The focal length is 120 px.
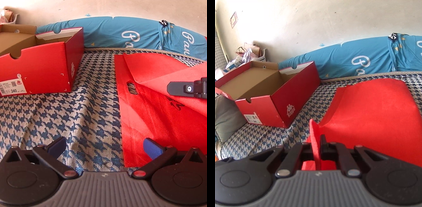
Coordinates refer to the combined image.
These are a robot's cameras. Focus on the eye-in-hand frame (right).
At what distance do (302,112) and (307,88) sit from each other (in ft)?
0.424

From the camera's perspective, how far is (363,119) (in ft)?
0.757

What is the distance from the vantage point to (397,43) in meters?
0.357

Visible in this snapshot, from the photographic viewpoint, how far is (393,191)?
3.4 centimetres

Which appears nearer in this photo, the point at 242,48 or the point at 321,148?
the point at 321,148

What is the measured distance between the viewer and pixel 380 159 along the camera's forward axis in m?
0.067

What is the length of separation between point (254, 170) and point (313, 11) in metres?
0.724

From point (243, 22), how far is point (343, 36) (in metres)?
0.920

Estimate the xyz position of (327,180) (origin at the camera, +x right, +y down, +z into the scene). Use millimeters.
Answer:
(4, 37, 48)

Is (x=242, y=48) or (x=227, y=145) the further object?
(x=242, y=48)

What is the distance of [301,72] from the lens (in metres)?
0.438

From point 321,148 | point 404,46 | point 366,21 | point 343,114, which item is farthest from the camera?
point 366,21

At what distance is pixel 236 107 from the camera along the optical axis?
44.0cm

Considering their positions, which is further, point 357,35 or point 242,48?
point 242,48

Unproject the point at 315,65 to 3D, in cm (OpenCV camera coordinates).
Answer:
(-1.5, -19.1, 58.0)

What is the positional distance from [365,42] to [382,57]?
0.320 feet

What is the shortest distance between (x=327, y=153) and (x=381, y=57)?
1.570 feet

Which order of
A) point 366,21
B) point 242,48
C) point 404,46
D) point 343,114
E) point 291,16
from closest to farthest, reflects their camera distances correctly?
1. point 343,114
2. point 404,46
3. point 366,21
4. point 291,16
5. point 242,48

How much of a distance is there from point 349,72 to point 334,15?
1.066 ft

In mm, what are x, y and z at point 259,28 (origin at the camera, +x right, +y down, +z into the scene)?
(-458, -598, 708)

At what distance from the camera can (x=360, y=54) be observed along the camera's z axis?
1.529 ft

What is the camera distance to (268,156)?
0.074 m

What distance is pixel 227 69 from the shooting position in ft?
1.795
